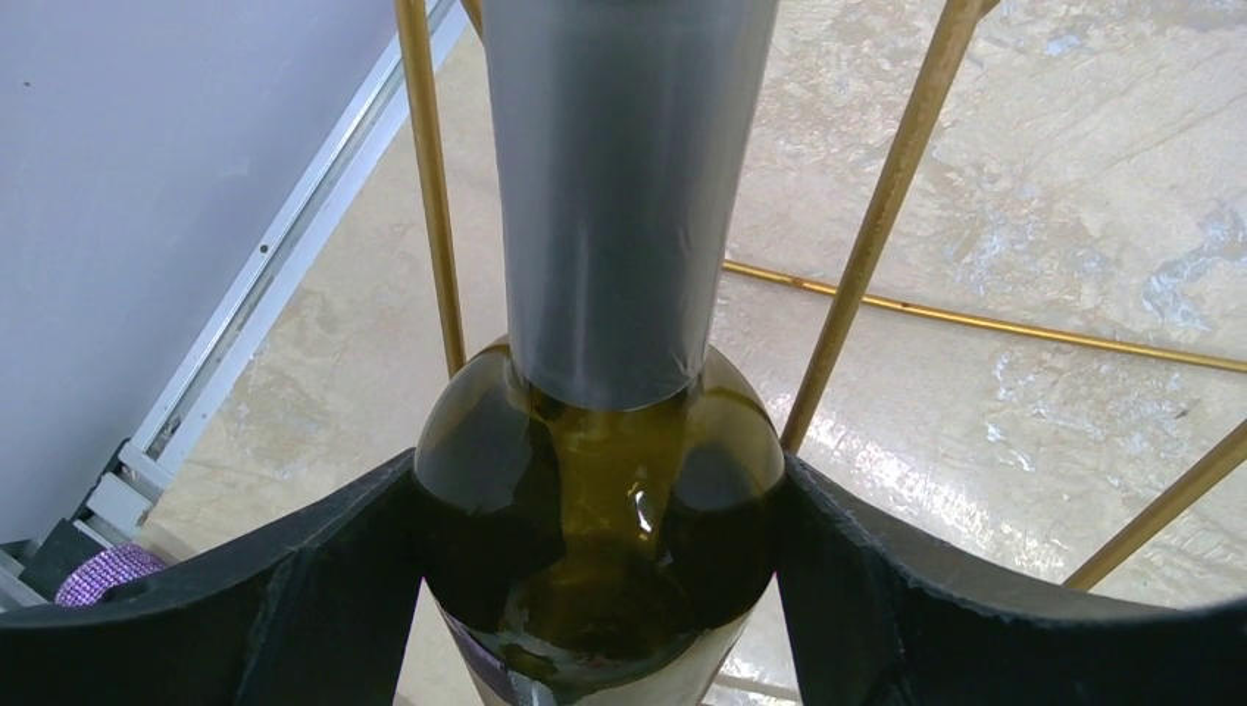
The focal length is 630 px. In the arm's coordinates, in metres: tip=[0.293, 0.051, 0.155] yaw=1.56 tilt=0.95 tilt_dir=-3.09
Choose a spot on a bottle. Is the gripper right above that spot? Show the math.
Bottle: at (599, 459)
Where the gripper would land: (599, 462)
Error right in the picture: about 0.007 m
Error up in the picture: about 0.004 m
Picture right, in the arm's axes = (cos(yaw), sin(yaw)) = (cos(1.56), sin(1.56)) = (0.011, 1.000)
Picture up, in the arm's axes = (-sin(yaw), cos(yaw)) = (-1.000, 0.011)
Move = error right * picture right + error up * picture up = 0.007 * (0.011, 1.000) + 0.004 * (-1.000, 0.011) = (-0.004, 0.007) m
Target = tip + move = (0.293, 0.051) + (-0.004, 0.007) = (0.289, 0.058) m
Distance to move = sqrt((-0.004)^2 + 0.007^2) = 0.008 m
Lined up (within 0.02 m)? 0.008 < 0.02, so yes
